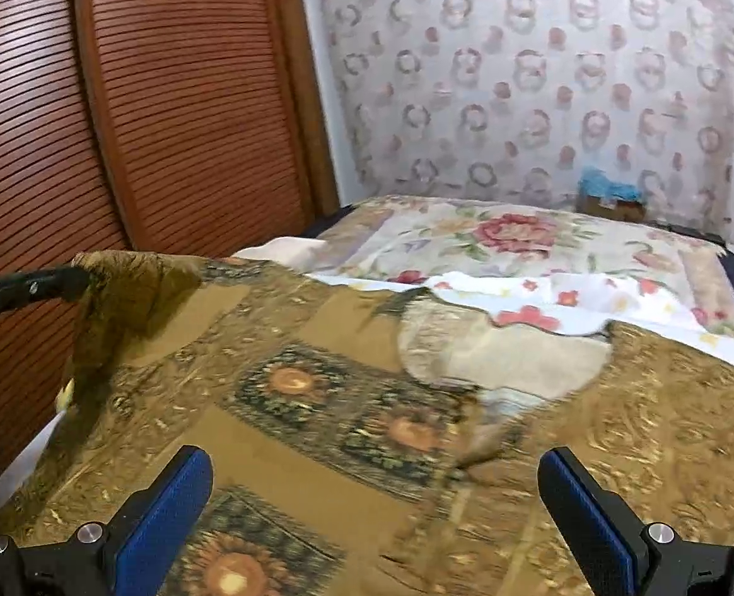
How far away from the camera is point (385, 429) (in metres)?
0.267

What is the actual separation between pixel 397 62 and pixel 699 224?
70.16 inches

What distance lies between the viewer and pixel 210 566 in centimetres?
18.9

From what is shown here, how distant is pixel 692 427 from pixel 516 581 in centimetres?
17.6

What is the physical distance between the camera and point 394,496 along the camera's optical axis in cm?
21.7

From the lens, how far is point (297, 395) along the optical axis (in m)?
0.311

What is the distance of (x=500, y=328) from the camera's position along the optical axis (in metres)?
0.343

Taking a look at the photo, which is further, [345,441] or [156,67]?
[156,67]

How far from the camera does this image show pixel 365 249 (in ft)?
3.841

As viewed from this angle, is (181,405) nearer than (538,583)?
No

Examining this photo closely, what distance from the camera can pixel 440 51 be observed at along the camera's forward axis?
1.707 metres

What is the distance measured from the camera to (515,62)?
157.0cm

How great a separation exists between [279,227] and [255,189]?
171 mm

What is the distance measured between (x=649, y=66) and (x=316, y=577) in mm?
2114

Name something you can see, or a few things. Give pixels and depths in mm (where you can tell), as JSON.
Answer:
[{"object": "white floral cloth", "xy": [555, 304]}, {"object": "golden-brown patterned garment", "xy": [354, 414], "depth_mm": 285}]

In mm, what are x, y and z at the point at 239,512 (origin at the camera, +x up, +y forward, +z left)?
(-142, 224, 87)

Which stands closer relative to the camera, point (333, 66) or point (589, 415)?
point (589, 415)

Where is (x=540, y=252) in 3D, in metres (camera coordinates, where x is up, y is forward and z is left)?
(0.139, 1.043, -0.497)
